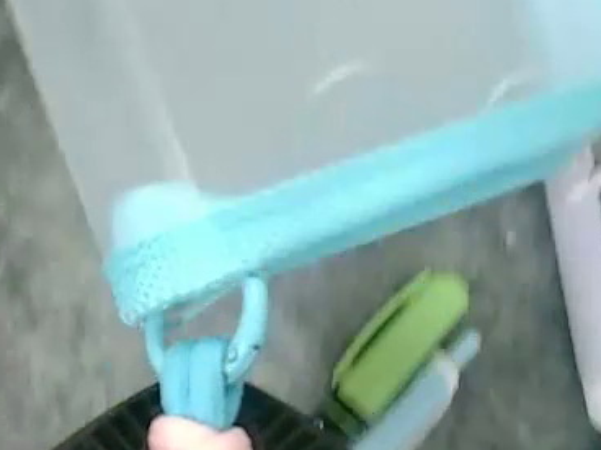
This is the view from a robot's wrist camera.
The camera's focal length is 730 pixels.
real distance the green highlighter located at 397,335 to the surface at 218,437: 8 cm
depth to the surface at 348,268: 19 cm
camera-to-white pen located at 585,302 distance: 20 cm
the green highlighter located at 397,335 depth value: 19 cm
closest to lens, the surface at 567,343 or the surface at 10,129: the surface at 10,129
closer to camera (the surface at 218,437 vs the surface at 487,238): the surface at 218,437
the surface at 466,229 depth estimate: 20 cm
